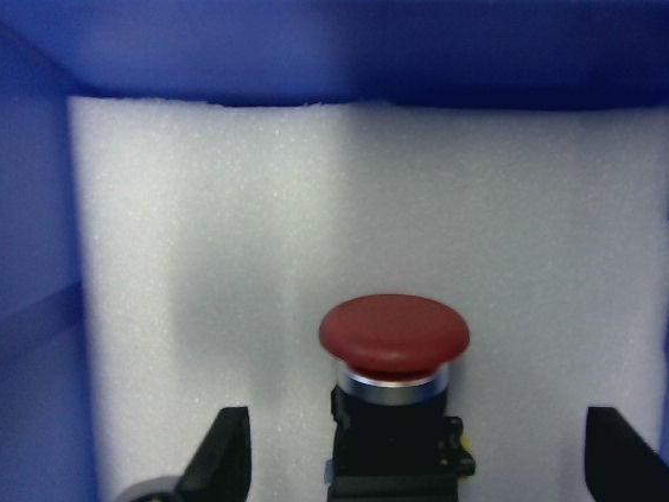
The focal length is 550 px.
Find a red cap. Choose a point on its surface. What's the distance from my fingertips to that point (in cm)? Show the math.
Where the fingertips would meet: pixel (422, 418), depth ≈ 16.0 cm
Red cap: pixel (389, 336), depth ≈ 13.2 cm
Ahead = object depth − fingertip depth = 13.2 − 16.0 = -2.8 cm
Right of the fingertips ≈ -1.0 cm
Down from the fingertips ≈ -3.0 cm
Straight-line distance = √(ahead² + right² + down²) = √((-2.8)² + (-1.0)² + (-3.0)²) = 4.2 cm
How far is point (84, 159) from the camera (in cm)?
15.3
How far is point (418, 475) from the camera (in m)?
0.138
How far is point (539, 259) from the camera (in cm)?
16.0
